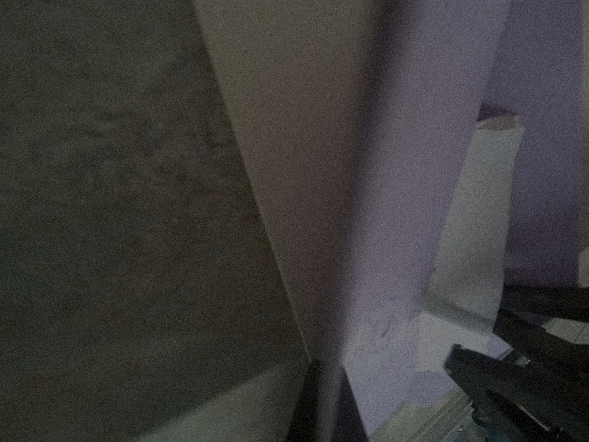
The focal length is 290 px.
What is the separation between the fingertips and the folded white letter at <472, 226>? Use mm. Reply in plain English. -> The fingertips are 75 mm from the folded white letter at <472, 226>.
